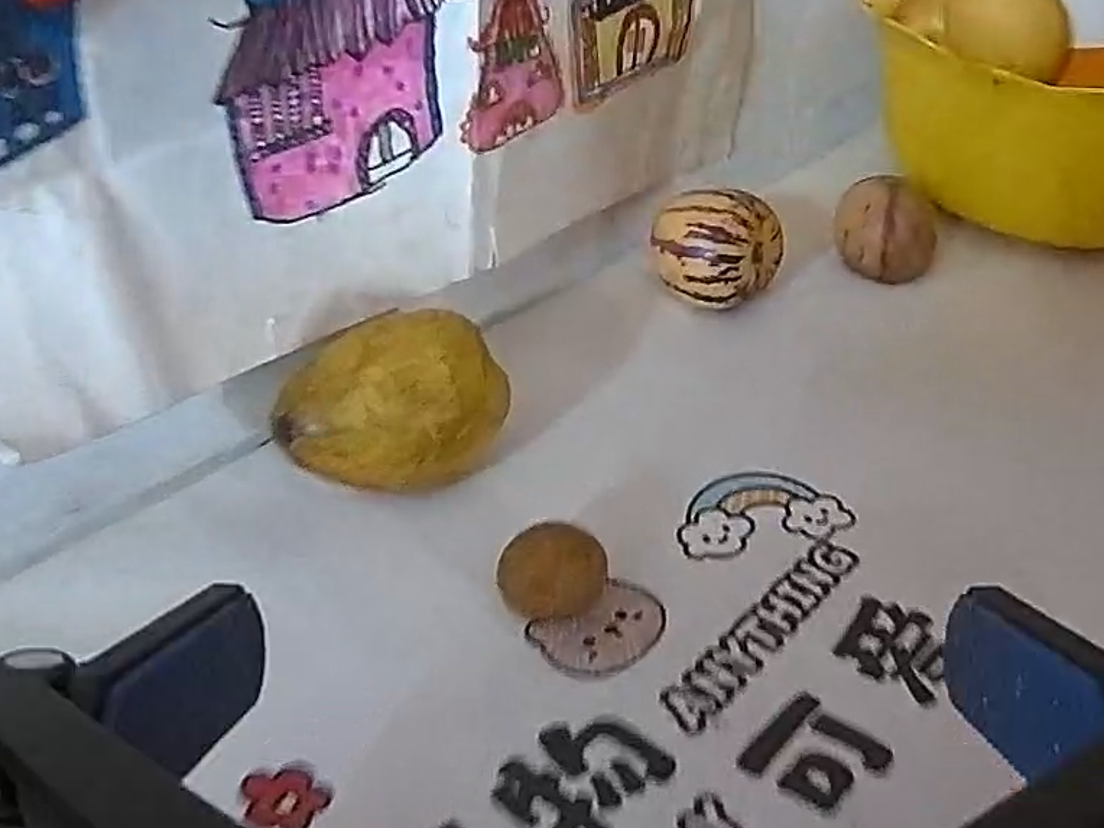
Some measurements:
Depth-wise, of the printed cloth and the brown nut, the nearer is the printed cloth.
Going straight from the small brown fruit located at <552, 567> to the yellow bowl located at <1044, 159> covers 30.5cm.
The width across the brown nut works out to 4.7cm.
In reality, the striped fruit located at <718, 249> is 5.5cm wide.
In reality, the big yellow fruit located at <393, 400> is 7.0cm wide.
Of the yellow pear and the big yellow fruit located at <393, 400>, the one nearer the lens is the big yellow fruit.
